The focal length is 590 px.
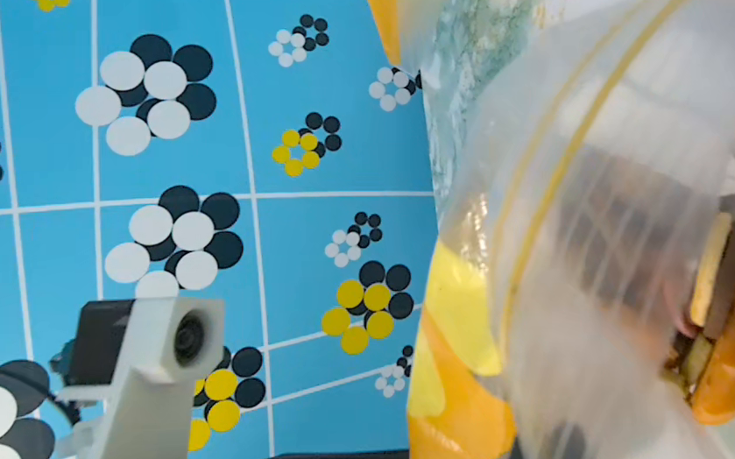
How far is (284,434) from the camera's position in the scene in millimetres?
683

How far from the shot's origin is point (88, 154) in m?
0.634

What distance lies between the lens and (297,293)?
2.206ft

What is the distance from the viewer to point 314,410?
685 mm

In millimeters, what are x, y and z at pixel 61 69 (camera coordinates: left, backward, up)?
(272, -624, 145)

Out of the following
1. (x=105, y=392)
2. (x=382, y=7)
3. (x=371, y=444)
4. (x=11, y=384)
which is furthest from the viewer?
(x=371, y=444)

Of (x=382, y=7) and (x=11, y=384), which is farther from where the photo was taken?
(x=11, y=384)

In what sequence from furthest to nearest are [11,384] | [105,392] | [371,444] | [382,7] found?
[371,444] > [11,384] > [382,7] > [105,392]

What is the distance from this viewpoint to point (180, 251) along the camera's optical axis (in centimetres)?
65.3

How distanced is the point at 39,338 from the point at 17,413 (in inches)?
2.38

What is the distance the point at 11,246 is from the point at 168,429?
1.400 feet

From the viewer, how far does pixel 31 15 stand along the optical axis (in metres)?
0.616

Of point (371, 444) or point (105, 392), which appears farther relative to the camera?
point (371, 444)

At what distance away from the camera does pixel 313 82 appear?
65.7 centimetres

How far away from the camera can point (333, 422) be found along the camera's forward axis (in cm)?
68.9

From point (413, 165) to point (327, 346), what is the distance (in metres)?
0.201

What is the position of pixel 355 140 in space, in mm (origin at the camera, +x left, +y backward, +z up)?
(8, -667, 93)

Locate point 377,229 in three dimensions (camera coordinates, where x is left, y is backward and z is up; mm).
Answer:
(-17, -678, 3)

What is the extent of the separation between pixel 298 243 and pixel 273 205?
4.5 centimetres

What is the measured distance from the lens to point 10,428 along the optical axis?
2.125 feet

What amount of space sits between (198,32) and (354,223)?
24.2 centimetres

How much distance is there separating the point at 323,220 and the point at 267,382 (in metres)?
0.160
